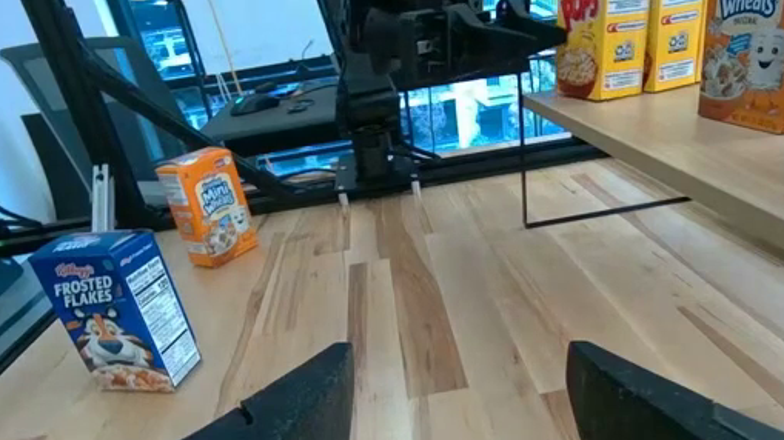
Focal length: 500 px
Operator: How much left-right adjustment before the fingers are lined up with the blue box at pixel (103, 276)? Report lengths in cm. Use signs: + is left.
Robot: +23.0
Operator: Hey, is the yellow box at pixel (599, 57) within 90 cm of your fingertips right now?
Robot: Yep.
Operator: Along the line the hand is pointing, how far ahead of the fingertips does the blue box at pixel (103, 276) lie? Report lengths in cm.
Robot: 22.6
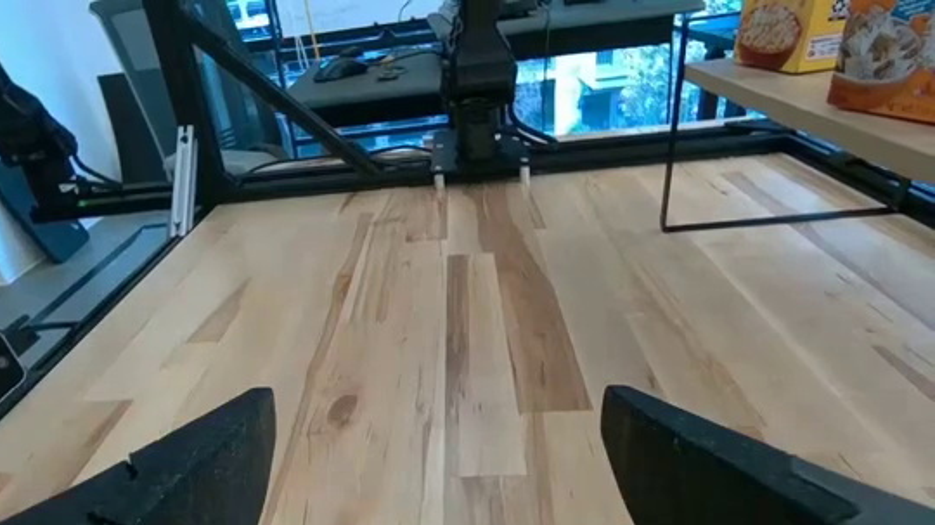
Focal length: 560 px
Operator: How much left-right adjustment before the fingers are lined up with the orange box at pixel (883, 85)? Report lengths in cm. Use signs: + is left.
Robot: -22.4
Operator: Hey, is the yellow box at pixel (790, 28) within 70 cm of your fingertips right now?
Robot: Yep.
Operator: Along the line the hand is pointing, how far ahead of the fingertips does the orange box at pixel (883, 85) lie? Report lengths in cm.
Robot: 19.3
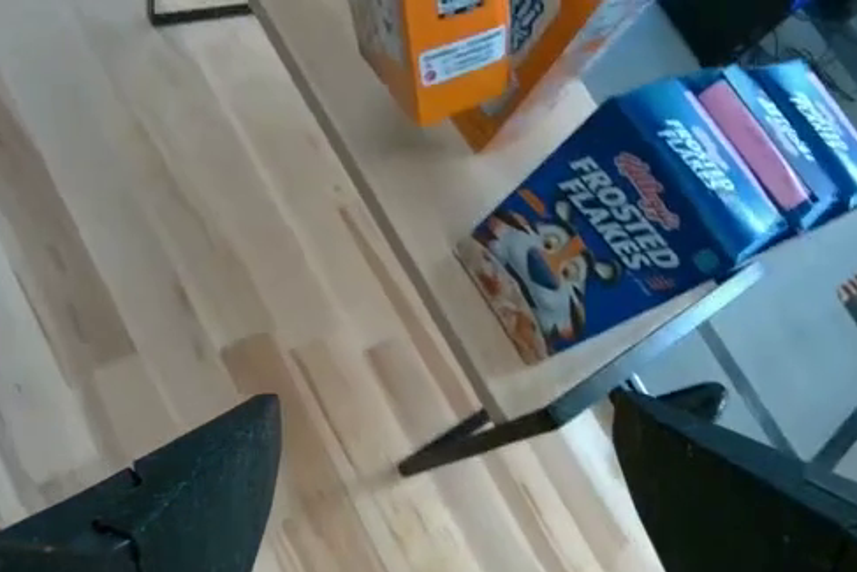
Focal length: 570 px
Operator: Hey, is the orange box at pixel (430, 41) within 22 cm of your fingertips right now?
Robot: Yep.
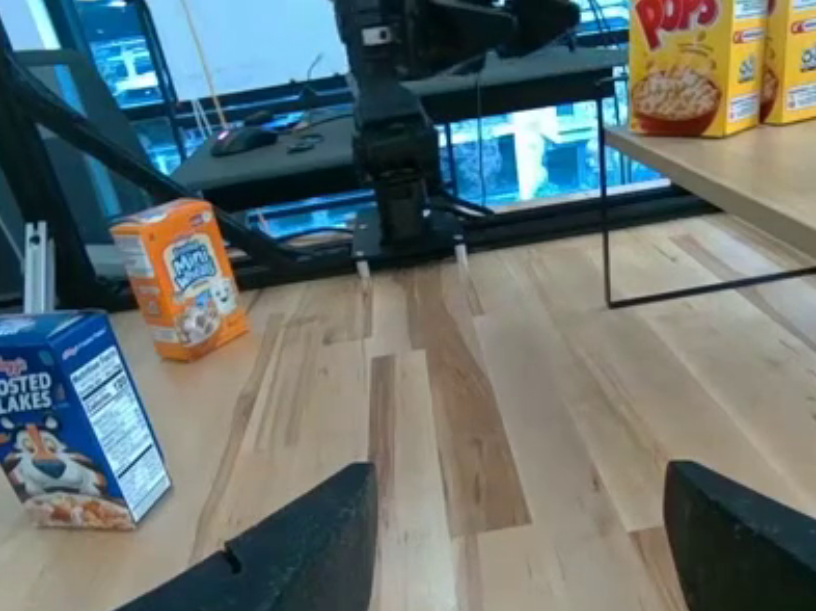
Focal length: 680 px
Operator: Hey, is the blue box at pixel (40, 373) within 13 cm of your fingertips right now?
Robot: Nope.
